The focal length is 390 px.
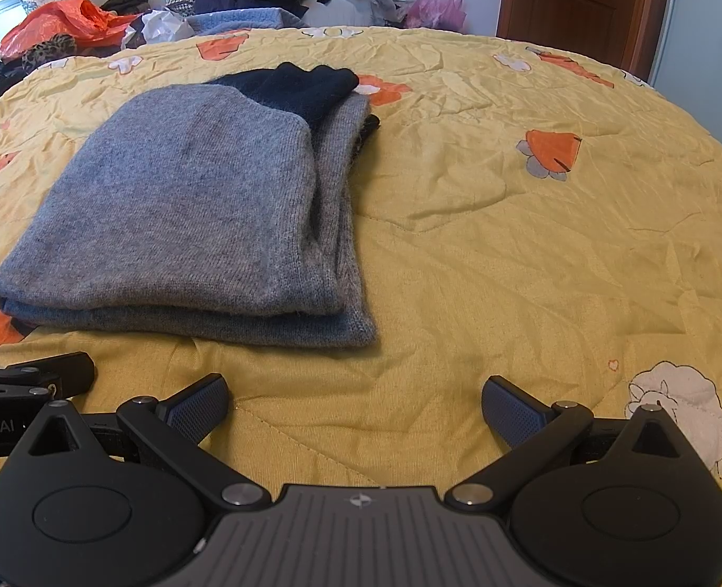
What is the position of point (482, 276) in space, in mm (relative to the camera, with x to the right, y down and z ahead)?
(60, -8, 188)

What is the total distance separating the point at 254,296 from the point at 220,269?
22mm

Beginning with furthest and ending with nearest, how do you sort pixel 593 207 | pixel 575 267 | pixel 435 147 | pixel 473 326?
pixel 435 147, pixel 593 207, pixel 575 267, pixel 473 326

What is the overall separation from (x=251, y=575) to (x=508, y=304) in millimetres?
163

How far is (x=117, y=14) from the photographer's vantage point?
166.9 centimetres

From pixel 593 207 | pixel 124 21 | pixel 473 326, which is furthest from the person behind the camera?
pixel 124 21

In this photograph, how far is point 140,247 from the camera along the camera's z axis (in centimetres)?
16.7

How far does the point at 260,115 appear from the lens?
0.224 m

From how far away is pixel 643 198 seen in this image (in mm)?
248

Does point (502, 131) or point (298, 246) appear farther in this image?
point (502, 131)

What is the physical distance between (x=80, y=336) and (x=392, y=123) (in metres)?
0.275

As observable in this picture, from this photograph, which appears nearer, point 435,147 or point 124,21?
point 435,147

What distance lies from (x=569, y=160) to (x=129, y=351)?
12.88 inches

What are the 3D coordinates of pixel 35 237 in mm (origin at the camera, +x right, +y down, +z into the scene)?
(-183, -31, 163)

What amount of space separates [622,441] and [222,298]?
137mm

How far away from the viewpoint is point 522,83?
42.1 centimetres

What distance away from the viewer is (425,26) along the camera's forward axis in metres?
1.682

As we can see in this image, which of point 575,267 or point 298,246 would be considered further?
point 575,267

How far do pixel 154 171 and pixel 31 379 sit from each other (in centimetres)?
14.2

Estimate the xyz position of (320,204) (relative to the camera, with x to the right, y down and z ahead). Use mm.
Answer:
(-19, -40, 175)

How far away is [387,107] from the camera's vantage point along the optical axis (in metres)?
0.328

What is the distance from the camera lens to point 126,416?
7.3 cm

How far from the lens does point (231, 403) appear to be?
14.1 centimetres
